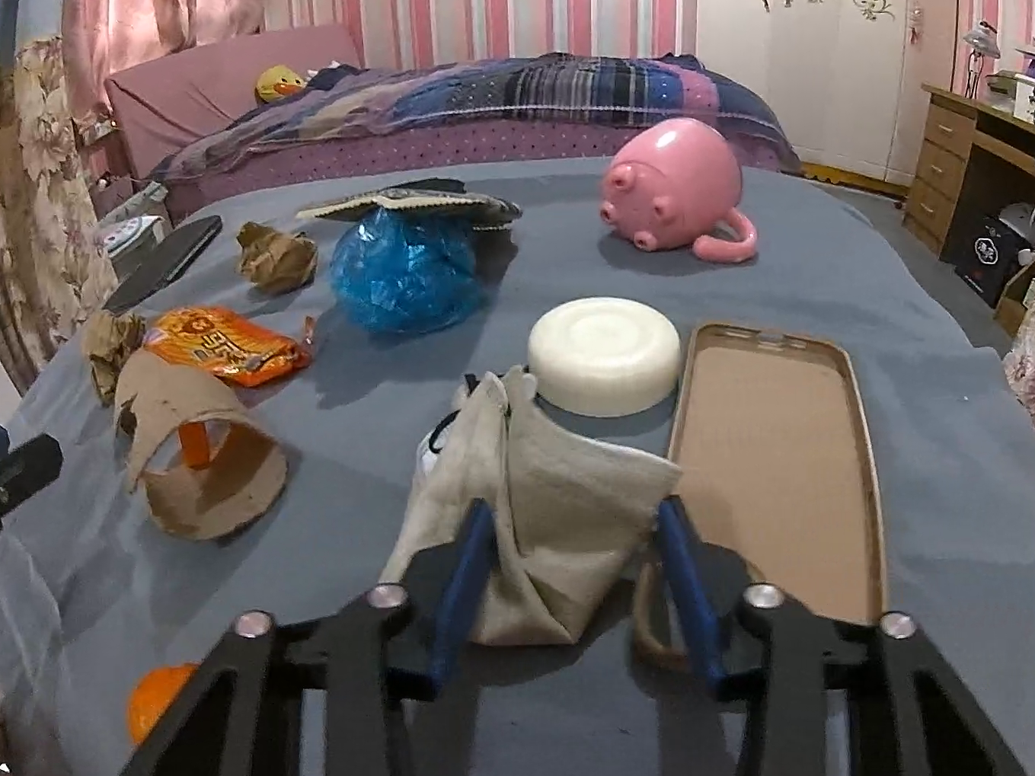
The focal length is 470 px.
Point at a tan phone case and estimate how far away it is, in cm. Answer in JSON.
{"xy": [777, 465], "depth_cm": 14.9}
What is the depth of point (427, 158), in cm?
108.0
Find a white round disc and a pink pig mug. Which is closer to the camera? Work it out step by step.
White round disc: at (606, 355), depth ≈ 16.8 cm
Pink pig mug: at (671, 191), depth ≈ 24.2 cm
Comparison: 16.8 < 24.2
Closer: white round disc
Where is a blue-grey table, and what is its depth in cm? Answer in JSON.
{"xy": [572, 762], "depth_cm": 8.5}
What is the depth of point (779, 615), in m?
0.068
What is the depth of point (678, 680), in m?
0.100
